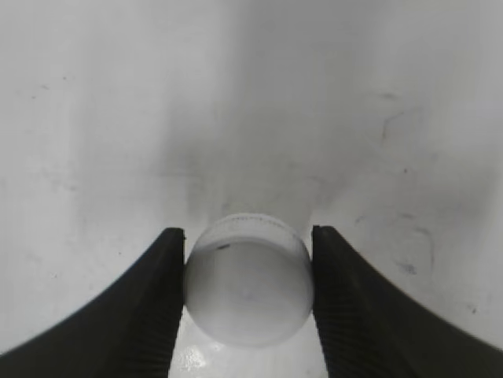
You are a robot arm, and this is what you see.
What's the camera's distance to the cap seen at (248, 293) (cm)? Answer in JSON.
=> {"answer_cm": 10.7}
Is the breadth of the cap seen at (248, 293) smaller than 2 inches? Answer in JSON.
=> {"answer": true}
